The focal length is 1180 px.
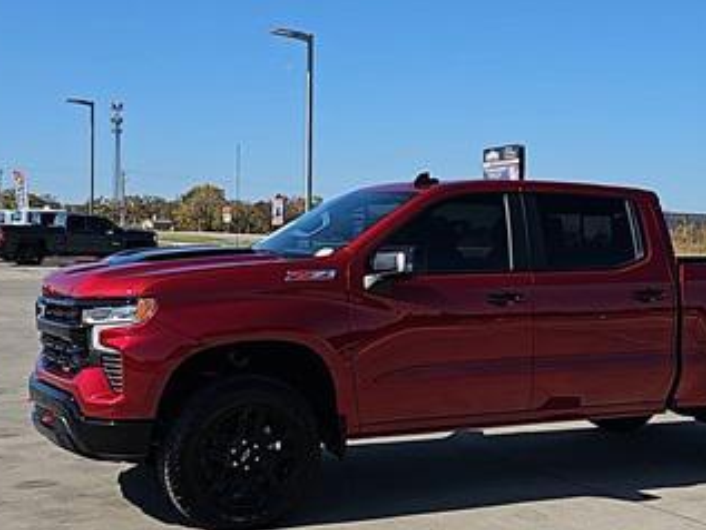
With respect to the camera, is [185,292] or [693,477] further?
[693,477]

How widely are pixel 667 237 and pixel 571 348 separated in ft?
3.76

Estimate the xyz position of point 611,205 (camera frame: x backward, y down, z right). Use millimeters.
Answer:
(-7641, -390, 1696)

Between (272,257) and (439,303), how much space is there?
1004mm

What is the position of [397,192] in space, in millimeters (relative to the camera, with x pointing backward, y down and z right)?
(-7323, -448, 278)

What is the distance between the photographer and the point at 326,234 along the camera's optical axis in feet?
23.7

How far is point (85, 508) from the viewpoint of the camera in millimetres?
7098

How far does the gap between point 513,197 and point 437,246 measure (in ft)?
2.11

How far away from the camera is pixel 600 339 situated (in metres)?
7.31

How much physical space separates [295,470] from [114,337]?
1.23 meters

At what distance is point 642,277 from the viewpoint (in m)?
7.50

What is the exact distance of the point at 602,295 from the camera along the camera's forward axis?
288 inches

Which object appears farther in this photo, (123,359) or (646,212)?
(646,212)

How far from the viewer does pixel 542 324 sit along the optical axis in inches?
281

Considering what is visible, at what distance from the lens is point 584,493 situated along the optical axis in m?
7.36

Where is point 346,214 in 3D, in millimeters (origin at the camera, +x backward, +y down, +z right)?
(-7382, -311, -38)

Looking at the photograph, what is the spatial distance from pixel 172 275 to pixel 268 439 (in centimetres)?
105

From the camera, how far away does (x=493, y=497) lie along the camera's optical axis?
726cm

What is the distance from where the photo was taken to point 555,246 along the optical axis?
735 centimetres

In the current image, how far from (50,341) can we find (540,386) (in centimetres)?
289
